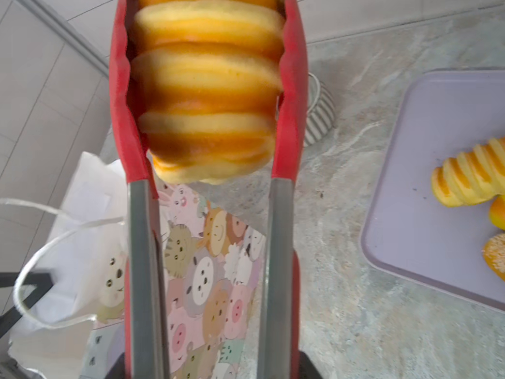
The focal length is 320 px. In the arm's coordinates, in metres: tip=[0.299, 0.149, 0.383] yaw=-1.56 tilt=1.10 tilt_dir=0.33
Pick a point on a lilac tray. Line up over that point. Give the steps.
Lilac tray: at (423, 239)
Going straight down, the gripper lands at: (207, 372)
Offset right in the image: about 0.082 m
Offset up in the image: about 0.140 m
Image right, in the arm's axes = (cos(yaw), sin(yaw)) = (cos(-1.56), sin(-1.56)) = (0.011, -1.000)
Image up, in the arm's axes = (-sin(yaw), cos(yaw)) = (1.000, 0.011)
Move = offset right * image right + offset up * image up = 0.082 * (0.011, -1.000) + 0.140 * (1.000, 0.011) = (0.141, -0.080) m
Goal = tip + move = (0.299, 0.149) + (0.141, -0.080) = (0.440, 0.069) m
Distance to move = sqrt(0.141^2 + (-0.080)^2) = 0.162 m
Lined up before moving (within 0.02 m)? 0.162 >= 0.02, so no
